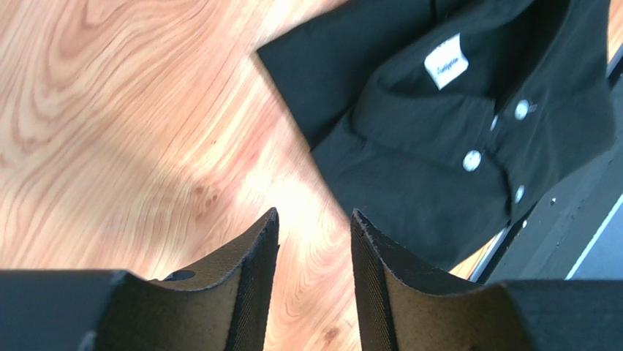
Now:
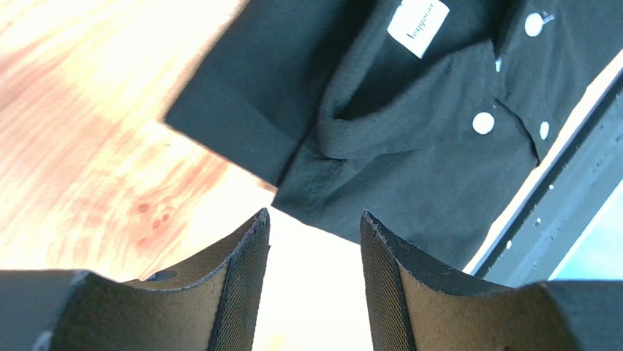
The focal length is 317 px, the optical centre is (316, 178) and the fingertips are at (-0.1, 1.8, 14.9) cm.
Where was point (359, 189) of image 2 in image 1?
[368, 173]
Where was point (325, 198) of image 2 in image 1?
[344, 168]
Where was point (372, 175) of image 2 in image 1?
[382, 164]
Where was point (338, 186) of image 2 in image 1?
[357, 161]
